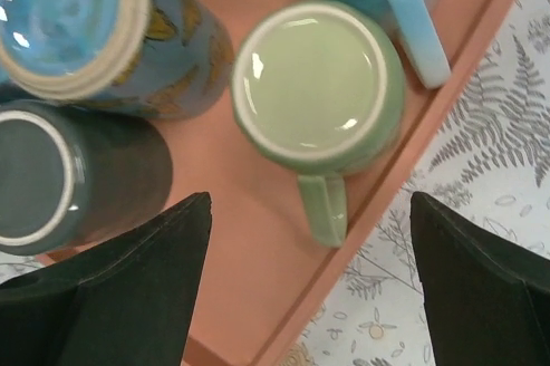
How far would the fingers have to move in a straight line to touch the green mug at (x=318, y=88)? around 2.6 inches
